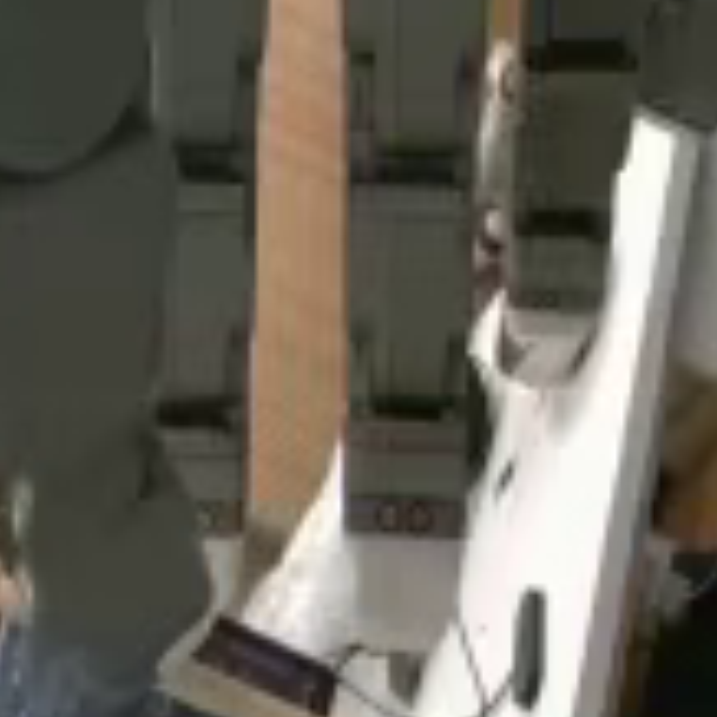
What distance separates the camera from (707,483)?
1.891 metres

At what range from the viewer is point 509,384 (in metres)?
0.873

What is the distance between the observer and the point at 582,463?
62.6 centimetres

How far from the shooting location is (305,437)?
2.555 metres

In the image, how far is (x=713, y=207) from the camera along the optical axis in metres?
0.646

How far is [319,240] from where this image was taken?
2.710 m

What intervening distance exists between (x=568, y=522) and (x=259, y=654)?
13.75 inches

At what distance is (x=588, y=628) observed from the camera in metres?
0.536

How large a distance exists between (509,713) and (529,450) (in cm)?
19.0

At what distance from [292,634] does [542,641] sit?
1.194 feet

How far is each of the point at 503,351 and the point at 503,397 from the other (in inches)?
6.28

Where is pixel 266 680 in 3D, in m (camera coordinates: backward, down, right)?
(-0.836, 0.227, -0.086)

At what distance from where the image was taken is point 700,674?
887 mm

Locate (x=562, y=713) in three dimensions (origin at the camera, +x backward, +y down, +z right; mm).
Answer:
(-534, 160, 122)

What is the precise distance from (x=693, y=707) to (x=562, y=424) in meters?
0.347

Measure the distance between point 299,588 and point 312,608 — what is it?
21mm

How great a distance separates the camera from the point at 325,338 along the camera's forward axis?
2634 mm

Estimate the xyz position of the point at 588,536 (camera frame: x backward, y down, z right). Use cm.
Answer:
(-57.5, 8.6, 14.7)
